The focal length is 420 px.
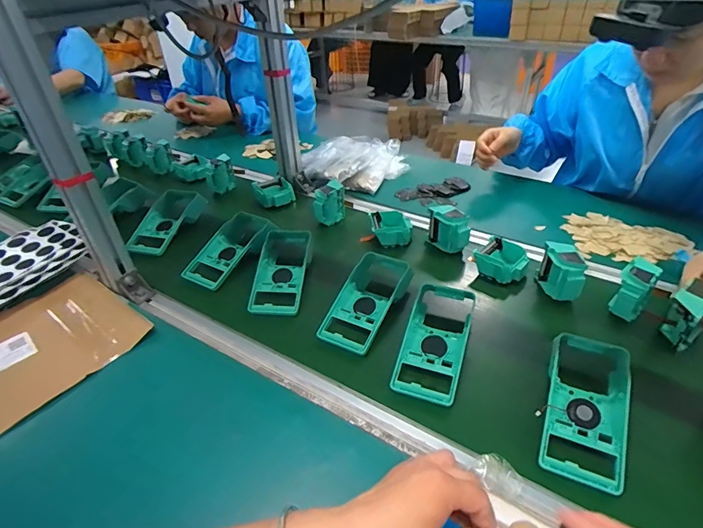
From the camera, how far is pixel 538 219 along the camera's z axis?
0.959 metres

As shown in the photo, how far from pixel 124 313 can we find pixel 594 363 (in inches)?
27.69

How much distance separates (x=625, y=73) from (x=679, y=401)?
0.655m

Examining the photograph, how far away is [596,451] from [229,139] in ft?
4.135

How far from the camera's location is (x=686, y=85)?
78.5 cm

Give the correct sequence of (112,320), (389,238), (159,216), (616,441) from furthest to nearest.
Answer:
(159,216), (389,238), (112,320), (616,441)

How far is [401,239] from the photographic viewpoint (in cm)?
81.3

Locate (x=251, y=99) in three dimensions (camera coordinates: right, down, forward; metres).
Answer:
(-0.321, -0.527, 1.354)

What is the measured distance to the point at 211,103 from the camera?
4.535ft

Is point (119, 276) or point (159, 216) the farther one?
point (159, 216)

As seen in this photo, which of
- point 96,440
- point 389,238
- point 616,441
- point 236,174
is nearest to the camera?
point 616,441

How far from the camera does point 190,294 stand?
77.1 cm

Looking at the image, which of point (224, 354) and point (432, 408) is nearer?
point (432, 408)

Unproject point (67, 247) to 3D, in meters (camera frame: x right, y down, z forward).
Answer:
(-0.505, -0.029, 0.752)

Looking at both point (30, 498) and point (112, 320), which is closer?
point (30, 498)

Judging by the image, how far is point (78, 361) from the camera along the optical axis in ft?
1.991

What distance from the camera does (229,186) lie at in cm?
105.6

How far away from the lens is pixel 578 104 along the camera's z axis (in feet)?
3.043

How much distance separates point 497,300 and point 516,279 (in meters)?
0.052

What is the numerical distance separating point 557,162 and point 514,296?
59.8cm

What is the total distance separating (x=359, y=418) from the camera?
0.510m

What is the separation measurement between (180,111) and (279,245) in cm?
84.8

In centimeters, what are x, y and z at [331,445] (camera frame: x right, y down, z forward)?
(-2.3, 21.1, 49.3)
